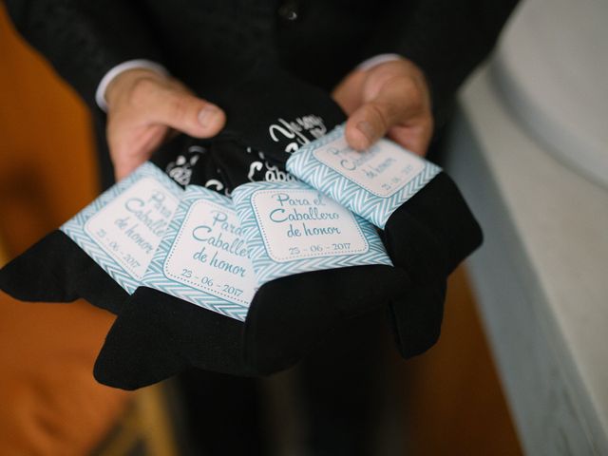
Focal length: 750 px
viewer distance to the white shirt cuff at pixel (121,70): 60.8 cm
